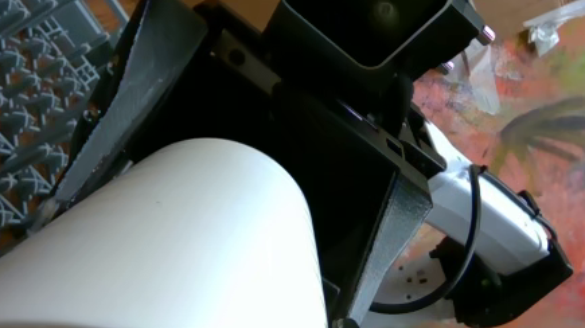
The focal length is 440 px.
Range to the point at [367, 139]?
16 cm.

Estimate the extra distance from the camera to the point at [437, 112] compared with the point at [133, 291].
88 cm.

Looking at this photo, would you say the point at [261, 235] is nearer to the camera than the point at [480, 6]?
Yes.

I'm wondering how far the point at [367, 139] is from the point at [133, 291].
12 cm.

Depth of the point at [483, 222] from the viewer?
36 cm.

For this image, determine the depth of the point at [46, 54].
55 cm.

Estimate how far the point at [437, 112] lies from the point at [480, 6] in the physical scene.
23 cm.

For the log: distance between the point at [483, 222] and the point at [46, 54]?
53 cm.

